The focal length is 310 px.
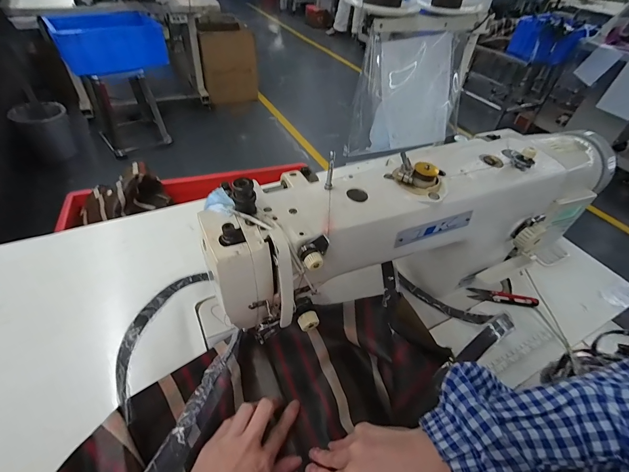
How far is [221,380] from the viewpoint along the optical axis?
1.227 feet

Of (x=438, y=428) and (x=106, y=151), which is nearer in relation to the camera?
(x=438, y=428)

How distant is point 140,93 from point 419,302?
2.495 meters

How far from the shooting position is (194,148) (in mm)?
2332

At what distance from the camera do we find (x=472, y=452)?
231 mm

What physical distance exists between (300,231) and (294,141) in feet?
7.373

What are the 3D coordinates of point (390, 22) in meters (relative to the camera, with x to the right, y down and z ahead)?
(0.126, -0.355, 0.518)

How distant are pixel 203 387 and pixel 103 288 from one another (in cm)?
37.3

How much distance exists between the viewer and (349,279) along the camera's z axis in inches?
20.23

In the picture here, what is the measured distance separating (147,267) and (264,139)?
6.668ft

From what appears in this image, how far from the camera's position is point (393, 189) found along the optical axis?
319 mm

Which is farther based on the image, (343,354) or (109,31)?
(109,31)

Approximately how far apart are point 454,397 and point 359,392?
0.119 m

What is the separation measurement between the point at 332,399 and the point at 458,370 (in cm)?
16.4

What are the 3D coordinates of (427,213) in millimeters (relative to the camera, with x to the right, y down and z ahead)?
(115, -23, 317)

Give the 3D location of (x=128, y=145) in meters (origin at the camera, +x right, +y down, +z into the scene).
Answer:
(-1.205, -0.589, 2.020)

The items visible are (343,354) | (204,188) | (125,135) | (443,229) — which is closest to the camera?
(443,229)

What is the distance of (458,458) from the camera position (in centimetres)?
23.3

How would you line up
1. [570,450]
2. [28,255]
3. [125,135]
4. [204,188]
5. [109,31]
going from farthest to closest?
[125,135]
[109,31]
[204,188]
[28,255]
[570,450]

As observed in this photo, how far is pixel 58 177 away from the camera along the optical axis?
184.4 centimetres

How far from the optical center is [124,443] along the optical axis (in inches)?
11.13

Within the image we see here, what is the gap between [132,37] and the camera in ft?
5.896
